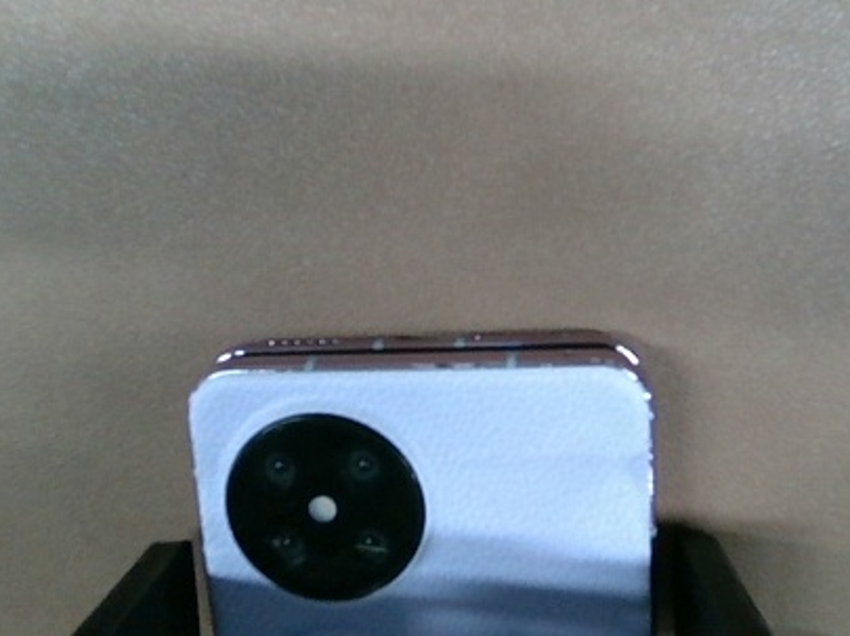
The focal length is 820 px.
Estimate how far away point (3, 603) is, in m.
0.15
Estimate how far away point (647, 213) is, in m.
0.13
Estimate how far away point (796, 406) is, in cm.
13.5
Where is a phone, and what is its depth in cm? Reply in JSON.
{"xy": [427, 506], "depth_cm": 12.5}
